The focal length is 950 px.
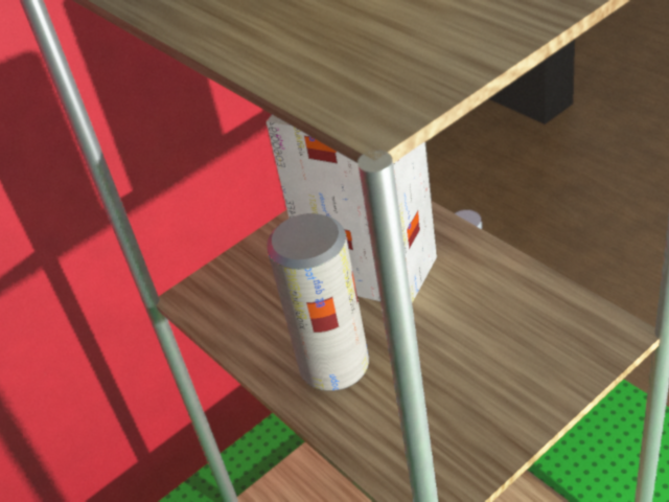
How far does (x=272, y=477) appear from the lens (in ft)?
3.363

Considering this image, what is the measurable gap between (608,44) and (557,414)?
2183mm

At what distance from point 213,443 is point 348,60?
0.575 m

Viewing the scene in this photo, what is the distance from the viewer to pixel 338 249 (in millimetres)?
619

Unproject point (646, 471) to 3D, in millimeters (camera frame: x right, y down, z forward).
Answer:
(261, 184, 804)

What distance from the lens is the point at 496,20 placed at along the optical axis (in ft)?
1.490

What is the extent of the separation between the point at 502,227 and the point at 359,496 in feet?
4.167

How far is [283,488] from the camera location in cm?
101.3

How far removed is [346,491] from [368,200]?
662 millimetres

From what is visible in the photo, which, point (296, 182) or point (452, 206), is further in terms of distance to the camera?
point (452, 206)

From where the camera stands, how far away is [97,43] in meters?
0.825

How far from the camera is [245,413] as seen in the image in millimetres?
1202

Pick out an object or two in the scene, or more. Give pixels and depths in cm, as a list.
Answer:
- can (319,300): 63.3 cm

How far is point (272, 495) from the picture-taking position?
1.009 metres

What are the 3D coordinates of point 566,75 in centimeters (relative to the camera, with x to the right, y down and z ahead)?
(57.5, -43.5, 238.2)

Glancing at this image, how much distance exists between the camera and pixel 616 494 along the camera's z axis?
961 mm

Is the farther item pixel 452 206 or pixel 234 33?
pixel 452 206

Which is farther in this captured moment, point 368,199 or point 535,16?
point 535,16
